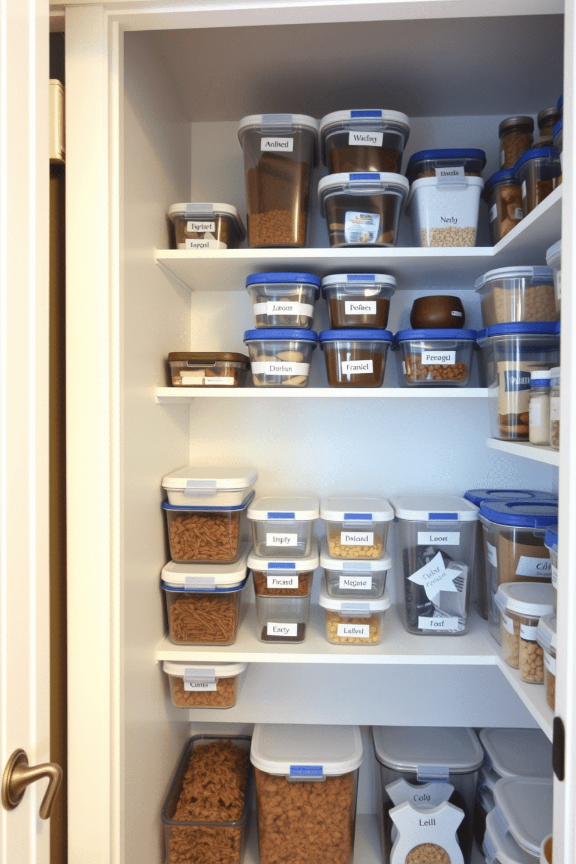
- For the small jar with white lid located at (524, 626) and the plastic lid located at (306, 749), whose distance to the camera is larger?
- the plastic lid
- distance camera the surface at (414, 344)
- about 118.5 cm
- What's the distance from my viewpoint to the clear plastic container located at (435, 561)?
- about 119.2 cm
- quick check: the container with blue lid located at (363, 140) or the surface at (2, 722) closer to cam?
- the surface at (2, 722)
- Figure out the depth difference between the gray container lid located at (427, 750) and the closer surface at (569, 682)
- about 48.3 cm
- Find the depth of the surface at (383, 48).
- about 113.1 cm
